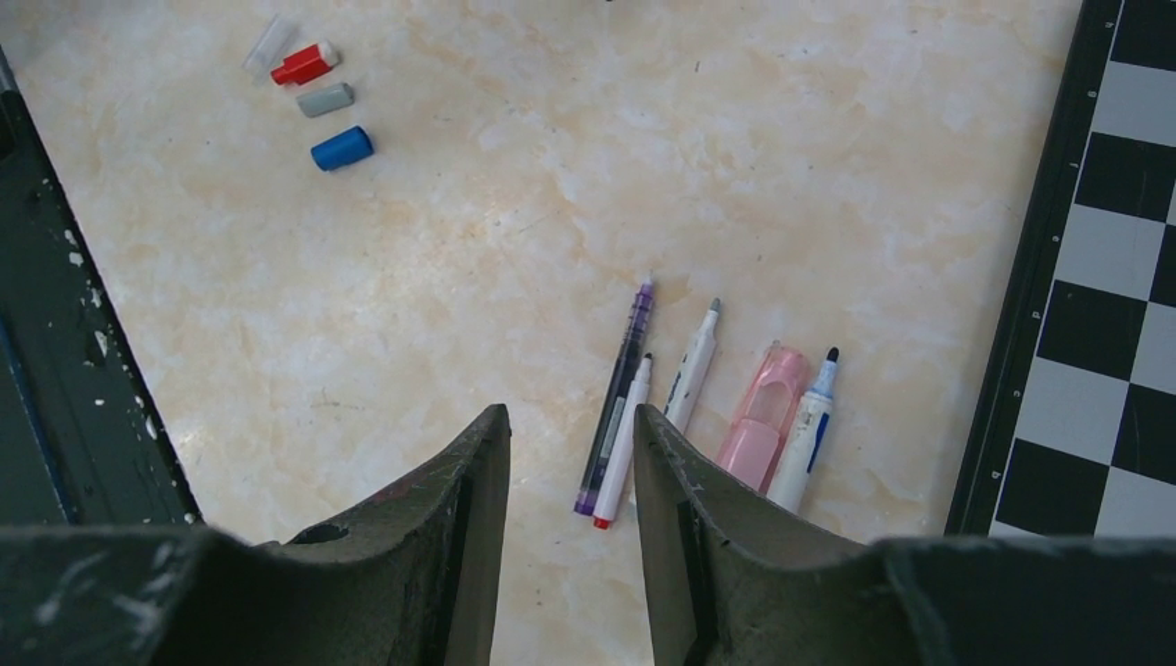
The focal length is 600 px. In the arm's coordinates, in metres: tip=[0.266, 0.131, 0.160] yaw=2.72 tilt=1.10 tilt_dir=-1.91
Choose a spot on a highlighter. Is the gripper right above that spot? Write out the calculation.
Highlighter: pixel (753, 444)
Where the gripper would land: (622, 446)
Gap right in the picture ≈ 0.060 m
Gap up in the picture ≈ 0.000 m
Picture right, in the arm's axes = (cos(yaw), sin(yaw)) = (cos(2.72), sin(2.72)) = (-0.912, 0.409)
Picture up, in the arm's axes = (-sin(yaw), cos(yaw)) = (-0.409, -0.912)
Move = gap right · picture right + gap up · picture up = 0.060 · (-0.912, 0.409) + 0.000 · (-0.409, -0.912) = (-0.055, 0.025) m
Target = tip + move = (0.266, 0.131) + (-0.055, 0.025) = (0.211, 0.156) m
Distance to move = √((-0.055)² + 0.025²) = 0.060 m
Lined up (within 0.02 m)? 0.060 ≥ 0.02, so no
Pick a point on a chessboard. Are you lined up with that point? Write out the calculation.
Chessboard: pixel (1067, 472)
Where the gripper would land: (622, 446)
Gap right in the picture ≈ 0.183 m
Gap up in the picture ≈ -0.012 m
Picture right, in the arm's axes = (cos(yaw), sin(yaw)) = (cos(2.72), sin(2.72)) = (-0.912, 0.409)
Picture up, in the arm's axes = (-sin(yaw), cos(yaw)) = (-0.409, -0.912)
Move = gap right · picture right + gap up · picture up = 0.183 · (-0.912, 0.409) + (-0.012) · (-0.409, -0.912) = (-0.162, 0.086) m
Target = tip + move = (0.266, 0.131) + (-0.162, 0.086) = (0.104, 0.217) m
Distance to move = √((-0.162)² + 0.086²) = 0.183 m
Lined up (within 0.02 m)? 0.183 ≥ 0.02, so no
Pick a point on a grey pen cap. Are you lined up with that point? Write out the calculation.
Grey pen cap: pixel (332, 97)
Where the gripper would land: (622, 446)
Gap right in the picture ≈ -0.170 m
Gap up in the picture ≈ 0.201 m
Picture right, in the arm's axes = (cos(yaw), sin(yaw)) = (cos(2.72), sin(2.72)) = (-0.912, 0.409)
Picture up, in the arm's axes = (-sin(yaw), cos(yaw)) = (-0.409, -0.912)
Move = gap right · picture right + gap up · picture up = -0.170 · (-0.912, 0.409) + 0.201 · (-0.409, -0.912) = (0.073, -0.253) m
Target = tip + move = (0.266, 0.131) + (0.073, -0.253) = (0.339, -0.122) m
Distance to move = √(0.073² + (-0.253)²) = 0.263 m
Lined up (within 0.02 m)? 0.263 ≥ 0.02, so no
